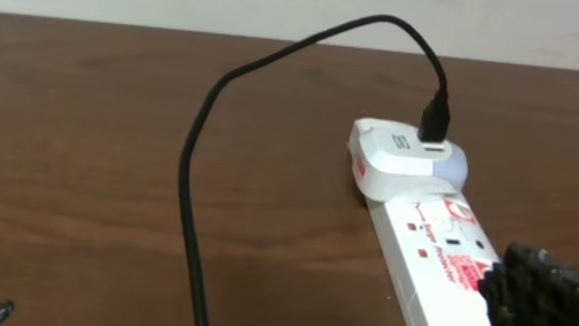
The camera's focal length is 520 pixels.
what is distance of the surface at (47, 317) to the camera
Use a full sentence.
From where the picture was taken, the surface at (47, 317) is about 270mm away.

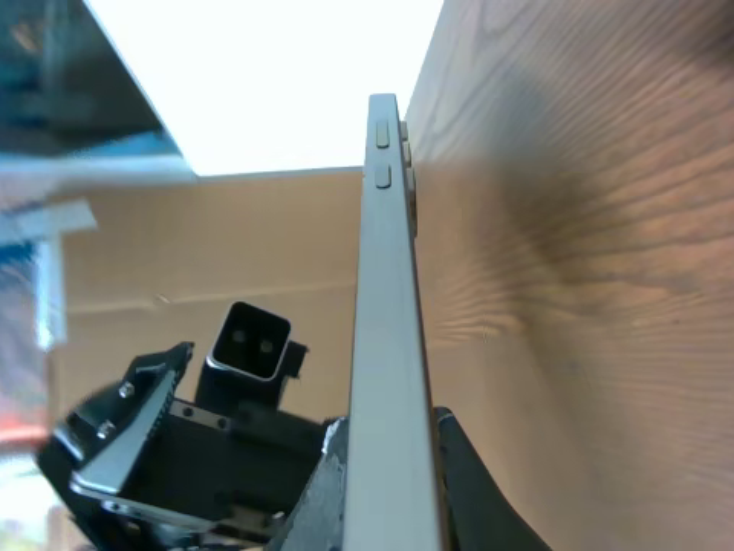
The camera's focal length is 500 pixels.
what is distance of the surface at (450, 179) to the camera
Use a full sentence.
From where the picture was taken, the surface at (450, 179) is about 542mm away.

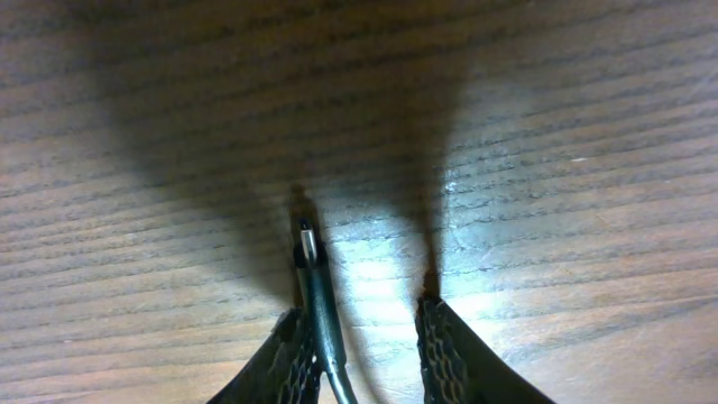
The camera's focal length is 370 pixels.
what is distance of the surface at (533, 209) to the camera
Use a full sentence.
From where the picture was taken, the surface at (533, 209) is about 75mm away.

